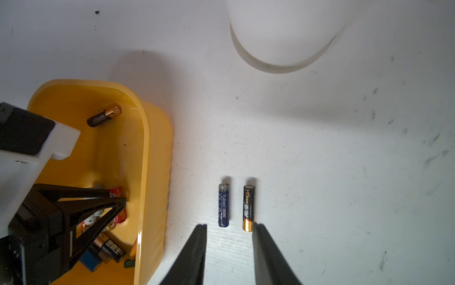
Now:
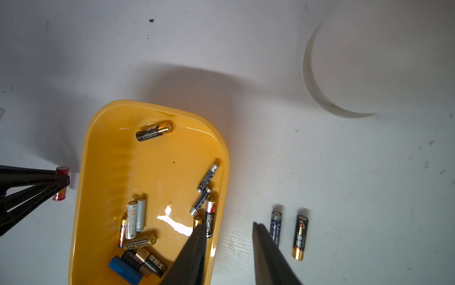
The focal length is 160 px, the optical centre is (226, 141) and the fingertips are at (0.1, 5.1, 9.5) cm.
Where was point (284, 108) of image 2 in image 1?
[223, 77]
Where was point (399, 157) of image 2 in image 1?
[343, 111]
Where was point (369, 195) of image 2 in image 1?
[317, 156]
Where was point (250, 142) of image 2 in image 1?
[194, 116]
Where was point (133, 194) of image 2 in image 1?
[91, 181]
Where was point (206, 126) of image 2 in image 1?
[129, 96]
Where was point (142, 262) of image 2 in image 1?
[100, 248]
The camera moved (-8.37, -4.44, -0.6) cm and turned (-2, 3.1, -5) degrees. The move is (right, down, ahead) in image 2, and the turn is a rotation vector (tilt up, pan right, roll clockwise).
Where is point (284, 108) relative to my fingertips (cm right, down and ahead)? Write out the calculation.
Same point in image 1: (223, 77)
Lens distortion: small
With the camera's turn undone = (223, 77) rotated by (2, -3.1, 5) degrees = (220, 70)
Disparity in x = 220 - 284 = -64 px
Pixels from centre = 220 - 226 = -6 px
Depth = (focal length * move right - pixels from centre * move ahead) / disparity = (160 * (-8.37) - (-6) * (-0.6)) / (-64) = (-1339.2 - 3.6) / (-64) = -1342.8 / (-64) = 21.0 cm
Right of the camera: about 7.6 cm
Down from the camera: about -4.1 cm
Offset = (right, down, depth) - fingertips = (7.6, -4.1, 21.0) - (0.1, 5.1, 9.5) = (7.5, -9.2, 11.5) cm
If I closed now, would that point be between the fingertips? no
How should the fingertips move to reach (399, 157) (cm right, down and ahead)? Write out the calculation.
Same point in image 1: (343, 111)
Lens distortion: small
With the camera's turn undone = (343, 111) rotated by (2, -3.1, 5) degrees = (333, 116)
Disparity in x = 333 - 399 = -66 px
Pixels from centre = 333 - 226 = 107 px
Depth = (focal length * move right - pixels from centre * move ahead) / disparity = (160 * (-8.37) - 107 * (-0.6)) / (-66) = (-1339.2 - (-64.2)) / (-66) = -1275 / (-66) = 19.3 cm
Right of the camera = (x - centre x) * depth / focal length = (399 - 226) * 19.3 / 160 = 20.9 cm
Down from the camera = (y - centre y) * depth / focal length = (157 - 141) * 19.3 / 160 = 1.9 cm
Offset = (right, down, depth) - fingertips = (20.9, 1.9, 19.3) - (0.1, 5.1, 9.5) = (20.8, -3.2, 9.8) cm
If I closed now, would that point be between the fingertips? no
